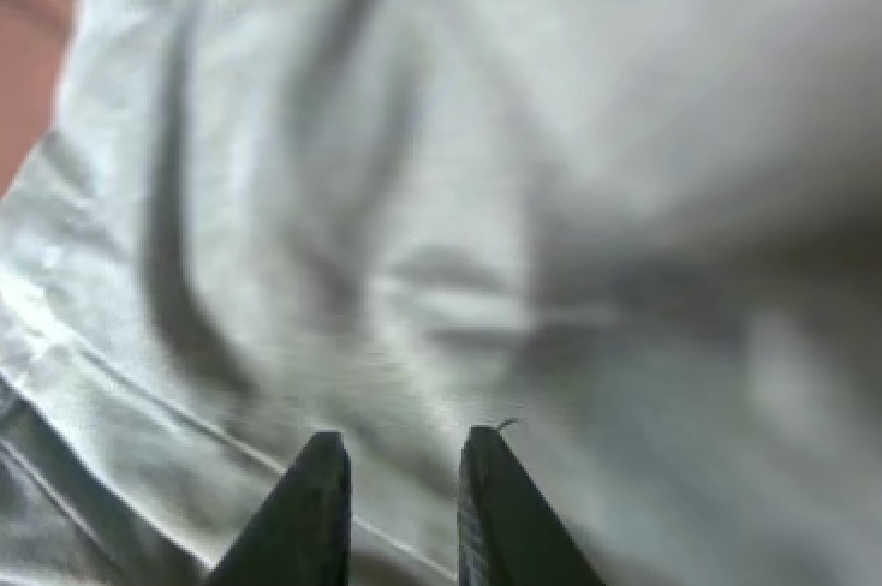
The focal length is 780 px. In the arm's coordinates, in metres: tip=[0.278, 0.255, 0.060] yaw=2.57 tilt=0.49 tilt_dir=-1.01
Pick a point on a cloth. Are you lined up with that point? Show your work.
Cloth: at (618, 123)
Where the gripper would land: (552, 320)
Gap right in the picture ~ 0.009 m
Gap up in the picture ~ 0.038 m
Picture right, in the arm's axes = (cos(yaw), sin(yaw)) = (cos(2.57), sin(2.57)) = (-0.841, 0.541)
Picture up, in the arm's axes = (-sin(yaw), cos(yaw)) = (-0.541, -0.841)
Move = gap right * picture right + gap up * picture up = 0.009 * (-0.841, 0.541) + 0.038 * (-0.541, -0.841) = (-0.028, -0.027) m
Goal = tip + move = (0.278, 0.255) + (-0.028, -0.027) = (0.250, 0.228) m
Distance to move = sqrt((-0.028)**2 + (-0.027)**2) = 0.039 m
Lined up (within 0.02 m)? 0.039 >= 0.02, so no
